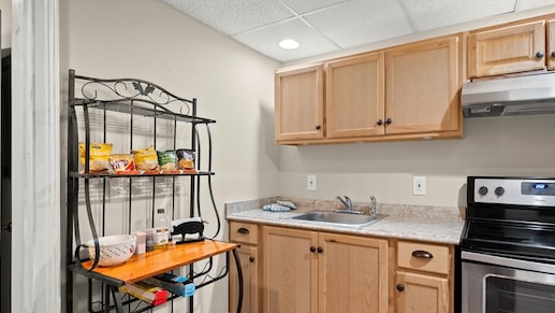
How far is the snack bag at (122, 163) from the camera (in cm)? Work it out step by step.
Opposite edges: (109, 163), (135, 164)
Physical size ≈ 12.4 cm
Size in the image = √((135 - 109)² + (164 - 163)²) = 26 px
Focal length ≈ 300 px
Distance from the camera = focal length · physical size / size in the image = 300 · 12.4 / 26 = 143.1 cm
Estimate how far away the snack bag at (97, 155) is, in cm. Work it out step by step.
Opposite edges: (79, 153), (112, 153)
Physical size ≈ 14.8 cm
Size in the image = 112 - 79 = 33 px
Distance from the camera = focal length · physical size / size in the image = 300 · 14.8 / 33 = 134.5 cm
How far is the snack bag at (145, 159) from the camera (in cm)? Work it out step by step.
Opposite edges: (143, 148), (148, 172)
Physical size ≈ 12.7 cm
Size in the image = √((148 - 143)² + (172 - 148)²) = 25 px
Distance from the camera = focal length · physical size / size in the image = 300 · 12.7 / 25 = 152.4 cm
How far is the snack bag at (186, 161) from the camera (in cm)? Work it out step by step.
Opposite edges: (186, 148), (186, 171)
Physical size ≈ 12.9 cm
Size in the image = 171 - 148 = 23 px
Distance from the camera = focal length · physical size / size in the image = 300 · 12.9 / 23 = 168.3 cm
